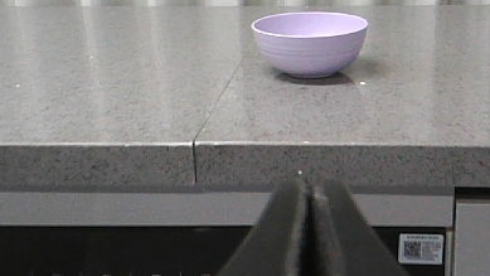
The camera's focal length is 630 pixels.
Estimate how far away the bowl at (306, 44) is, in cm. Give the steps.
Physical size ≈ 11.3 cm
Endpoints: (257, 44), (362, 44)
Size in the image = 362 - 257 = 105 px
Distance from the camera = focal length · physical size / size in the image = 630 · 11.3 / 105 = 67.8 cm
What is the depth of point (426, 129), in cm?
55.0
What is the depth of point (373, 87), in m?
0.662
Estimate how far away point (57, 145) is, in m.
0.532
